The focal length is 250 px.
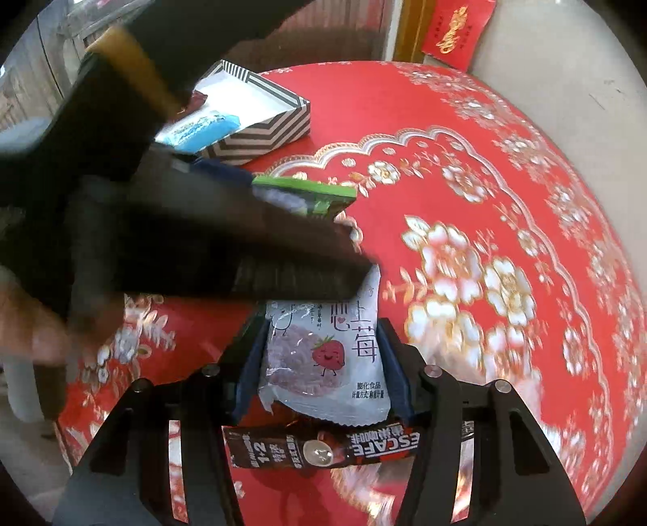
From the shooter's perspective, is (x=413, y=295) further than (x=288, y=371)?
Yes

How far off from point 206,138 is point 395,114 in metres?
0.207

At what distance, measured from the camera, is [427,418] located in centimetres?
6.3

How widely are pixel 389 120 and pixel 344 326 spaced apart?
0.771 feet

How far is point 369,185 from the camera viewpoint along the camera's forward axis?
0.189 metres

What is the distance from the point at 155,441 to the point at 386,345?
9.2 cm

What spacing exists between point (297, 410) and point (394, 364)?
45 mm

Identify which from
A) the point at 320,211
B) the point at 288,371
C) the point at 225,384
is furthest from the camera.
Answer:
the point at 320,211

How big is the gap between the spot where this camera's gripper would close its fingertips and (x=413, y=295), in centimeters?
6.6

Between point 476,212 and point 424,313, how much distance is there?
0.111 meters

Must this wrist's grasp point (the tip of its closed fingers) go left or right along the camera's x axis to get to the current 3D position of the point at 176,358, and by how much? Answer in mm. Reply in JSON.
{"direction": "left", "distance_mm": 92}

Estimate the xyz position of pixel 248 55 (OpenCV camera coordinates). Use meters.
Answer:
(-0.165, -0.477, 0.400)

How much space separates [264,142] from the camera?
188 mm

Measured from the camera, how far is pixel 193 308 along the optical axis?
144mm

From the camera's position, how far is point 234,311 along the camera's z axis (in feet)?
0.476

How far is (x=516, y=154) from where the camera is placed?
23.5 centimetres

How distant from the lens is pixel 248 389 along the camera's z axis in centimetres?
8.0

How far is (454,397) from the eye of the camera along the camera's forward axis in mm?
62

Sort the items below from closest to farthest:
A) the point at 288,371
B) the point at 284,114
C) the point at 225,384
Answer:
the point at 225,384, the point at 288,371, the point at 284,114

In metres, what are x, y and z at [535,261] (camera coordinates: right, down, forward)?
(0.198, -0.003, 0.166)

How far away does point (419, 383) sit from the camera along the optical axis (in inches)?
2.88

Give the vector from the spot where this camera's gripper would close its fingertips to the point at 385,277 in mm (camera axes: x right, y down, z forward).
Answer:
(41, -29, 28)

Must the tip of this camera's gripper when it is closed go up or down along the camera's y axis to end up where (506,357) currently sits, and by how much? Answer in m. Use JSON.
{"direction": "down", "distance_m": 0.029}

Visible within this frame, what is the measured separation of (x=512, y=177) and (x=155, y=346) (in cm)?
37.4

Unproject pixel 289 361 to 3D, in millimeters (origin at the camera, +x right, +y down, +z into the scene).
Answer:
(-13, 41, 101)

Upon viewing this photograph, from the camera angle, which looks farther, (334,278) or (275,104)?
(275,104)
